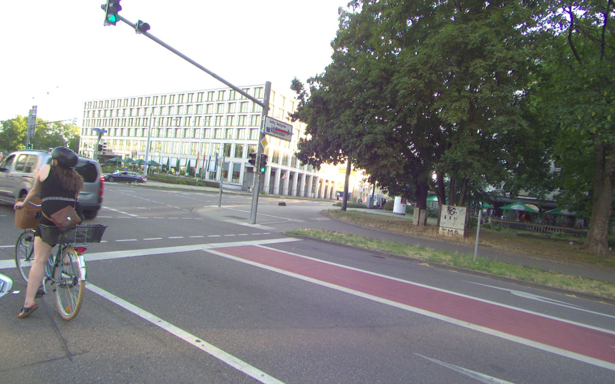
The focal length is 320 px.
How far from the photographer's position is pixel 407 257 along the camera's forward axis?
1019 cm

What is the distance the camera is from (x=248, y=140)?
2756 inches

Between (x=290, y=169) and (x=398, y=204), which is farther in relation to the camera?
(x=290, y=169)

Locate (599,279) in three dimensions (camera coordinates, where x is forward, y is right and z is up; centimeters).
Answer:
(1011, 931, -244)

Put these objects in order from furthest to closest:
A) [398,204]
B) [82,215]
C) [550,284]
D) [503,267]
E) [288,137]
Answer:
[398,204] > [288,137] > [503,267] > [550,284] > [82,215]

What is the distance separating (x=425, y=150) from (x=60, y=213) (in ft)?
56.4

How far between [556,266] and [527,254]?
4.84ft

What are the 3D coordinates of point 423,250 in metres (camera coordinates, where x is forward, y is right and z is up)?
(11.97, 4.35, -1.82)

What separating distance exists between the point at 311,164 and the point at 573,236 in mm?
24582

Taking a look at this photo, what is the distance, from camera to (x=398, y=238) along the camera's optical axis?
14.8 m

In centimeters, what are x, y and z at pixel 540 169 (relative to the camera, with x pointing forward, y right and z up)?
(1599, 1170, 154)

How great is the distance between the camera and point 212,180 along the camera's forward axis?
75787 millimetres

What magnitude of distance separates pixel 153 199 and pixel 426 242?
16.3 metres

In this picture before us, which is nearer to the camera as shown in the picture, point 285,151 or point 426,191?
point 426,191

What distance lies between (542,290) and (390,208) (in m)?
34.6

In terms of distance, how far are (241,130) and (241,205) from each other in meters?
49.7

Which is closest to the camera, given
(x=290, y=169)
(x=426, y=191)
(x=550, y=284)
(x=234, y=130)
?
(x=550, y=284)

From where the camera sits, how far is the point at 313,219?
777 inches

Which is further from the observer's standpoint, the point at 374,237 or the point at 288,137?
the point at 288,137

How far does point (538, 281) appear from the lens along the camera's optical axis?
336 inches

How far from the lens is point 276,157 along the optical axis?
7388 cm

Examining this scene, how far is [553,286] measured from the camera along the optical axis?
825 cm

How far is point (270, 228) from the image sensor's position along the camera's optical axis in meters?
14.0
